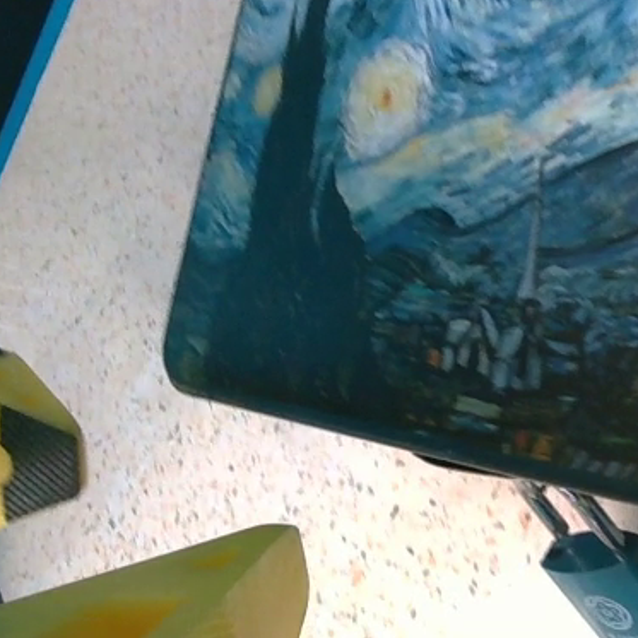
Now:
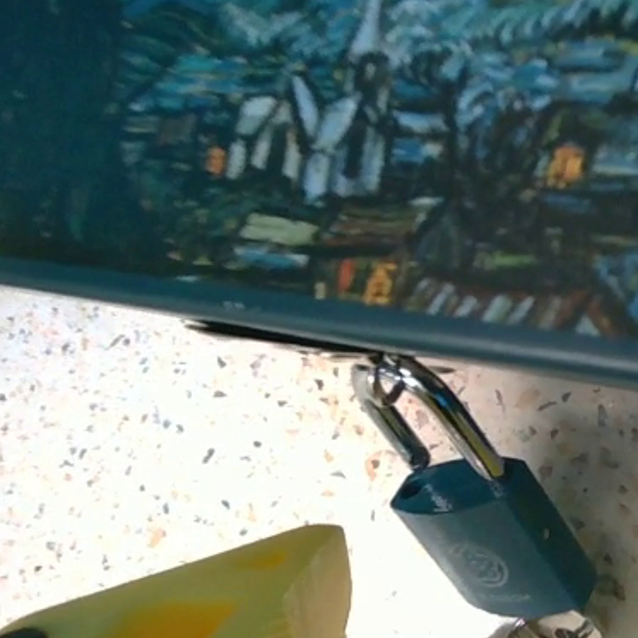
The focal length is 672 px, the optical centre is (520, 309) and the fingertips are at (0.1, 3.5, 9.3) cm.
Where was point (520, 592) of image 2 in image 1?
out of view
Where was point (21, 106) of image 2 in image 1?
[300, 305]
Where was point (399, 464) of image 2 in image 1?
[547, 535]
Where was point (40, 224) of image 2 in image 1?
[319, 387]
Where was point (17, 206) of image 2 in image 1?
[303, 372]
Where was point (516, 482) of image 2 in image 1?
[634, 551]
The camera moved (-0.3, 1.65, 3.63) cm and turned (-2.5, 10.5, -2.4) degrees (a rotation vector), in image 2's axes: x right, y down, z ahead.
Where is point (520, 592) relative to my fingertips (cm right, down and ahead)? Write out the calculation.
In image 1: out of view, so can't triangulate
Estimated depth ≈ 10.2 cm
Right of the camera = (x - centre x) × depth / focal length = (520 - 520) × 10.2 / 672 = 0.0 cm
Down from the camera = (y - centre y) × depth / focal length = (592 - 309) × 10.2 / 672 = 4.3 cm
From the fingertips = (right, down, depth) - fingertips = (0.0, 4.3, 10.2) - (0.1, 3.5, 9.3) = (-0.1, 0.8, 0.9) cm
Between the fingers? maybe
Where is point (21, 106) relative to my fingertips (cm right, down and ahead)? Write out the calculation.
In image 1: (300, 305)
Lens distortion: small
Corrected for the turn = (300, 305) rotated by (2.5, -10.5, 2.4) degrees = (154, 261)
Parallax in y = 261 - 106 = 155 px
Pixels from centre = 261 - 309 = -48 px
Depth = (focal length × move down - pixels from centre × move ahead) / parallax = (672 × 1.65 - (-48) × 3.63) / 155 = (1108.8 - (-174.24)) / 155 = 1283.04 / 155 = 8.3 cm
Right of the camera = (x - centre x) × depth / focal length = (21 - 520) × 8.3 / 672 = -6.2 cm
Down from the camera = (y - centre y) × depth / focal length = (106 - 309) × 8.3 / 672 = -2.5 cm
From the fingertips = (right, down, depth) - fingertips = (-6.2, -2.5, 8.3) - (0.1, 3.5, 9.3) = (-6.3, -6.0, -1.0) cm
Between the fingers? no
